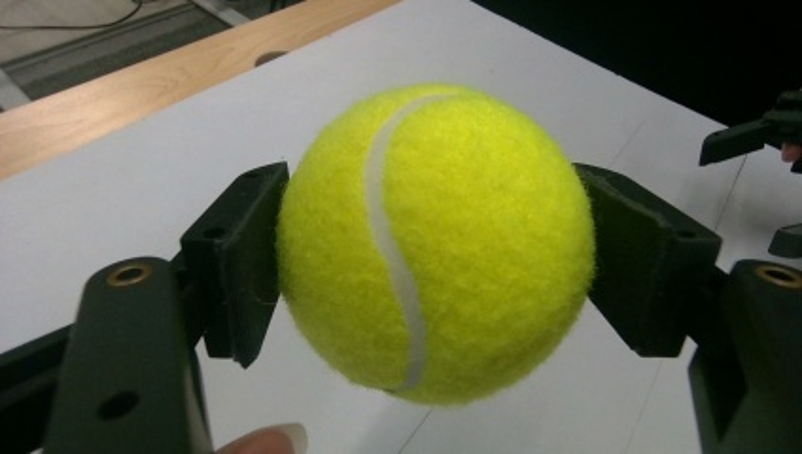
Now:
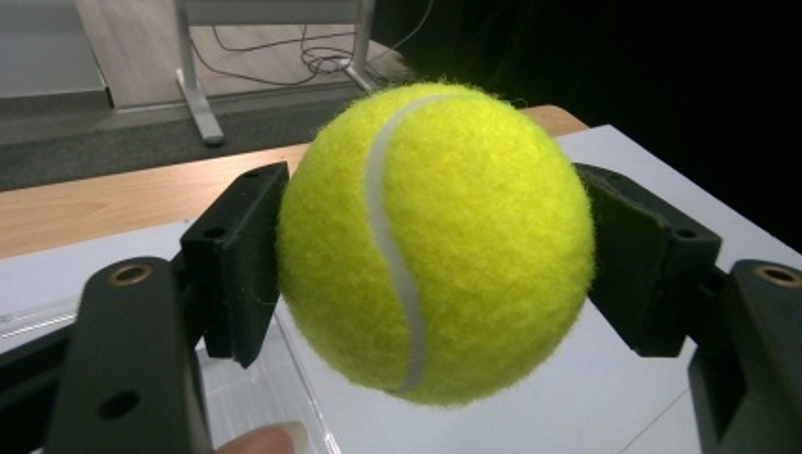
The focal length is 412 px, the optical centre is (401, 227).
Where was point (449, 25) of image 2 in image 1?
out of view
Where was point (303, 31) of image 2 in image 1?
out of view
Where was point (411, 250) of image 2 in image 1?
moved
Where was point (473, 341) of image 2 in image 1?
moved
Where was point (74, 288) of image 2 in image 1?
out of view
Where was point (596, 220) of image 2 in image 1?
on the gripper
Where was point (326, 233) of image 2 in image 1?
moved
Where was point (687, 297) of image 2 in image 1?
on the gripper
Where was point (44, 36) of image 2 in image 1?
out of view
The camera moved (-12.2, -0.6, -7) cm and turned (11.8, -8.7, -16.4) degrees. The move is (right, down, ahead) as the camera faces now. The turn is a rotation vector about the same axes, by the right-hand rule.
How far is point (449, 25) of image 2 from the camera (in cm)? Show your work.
In image 1: out of view, so can't triangulate
Depth by eye ≈ 183.8 cm
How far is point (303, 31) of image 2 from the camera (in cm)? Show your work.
In image 1: out of view, so can't triangulate
Depth by eye ≈ 246.6 cm
